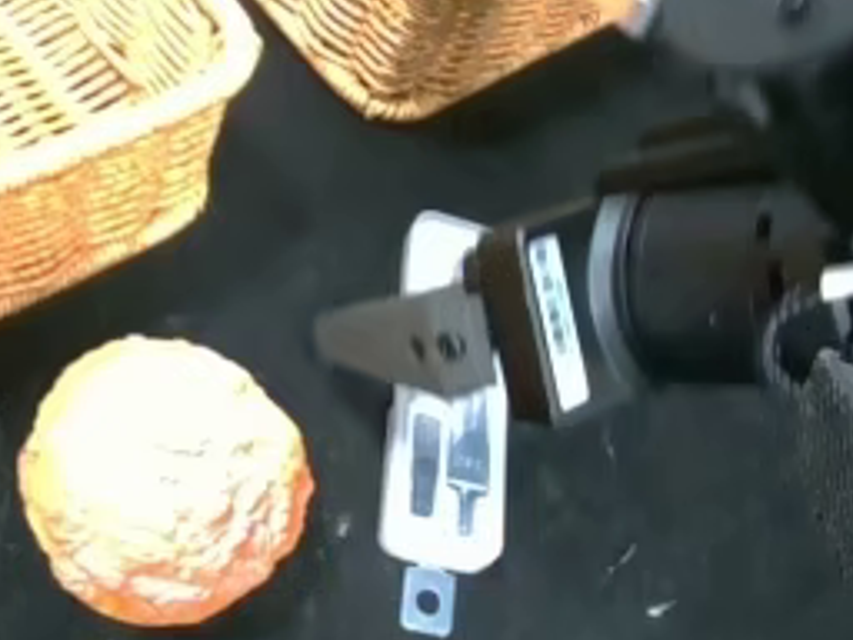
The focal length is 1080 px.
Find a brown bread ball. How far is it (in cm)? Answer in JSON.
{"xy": [168, 471], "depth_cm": 25.6}
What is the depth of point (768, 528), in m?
0.363
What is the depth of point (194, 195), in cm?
34.7
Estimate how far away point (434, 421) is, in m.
0.338
